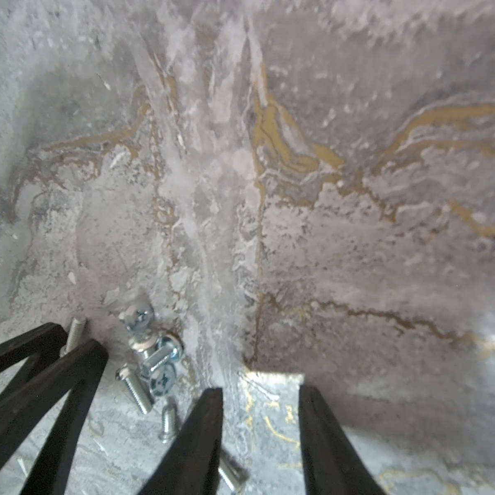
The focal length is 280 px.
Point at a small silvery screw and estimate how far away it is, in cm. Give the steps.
Pixel: (126, 375)
Endpoints: (120, 368), (151, 409)
Apparent size = sqrt((151 - 120)**2 + (409 - 368)**2) = 51 px
Actual size ~ 2.4 cm
Distance = focal length * actual size / apparent size = 280 * 2.4 / 51 = 13.2 cm
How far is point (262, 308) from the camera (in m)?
0.096
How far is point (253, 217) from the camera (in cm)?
9.0
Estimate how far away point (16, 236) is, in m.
0.151
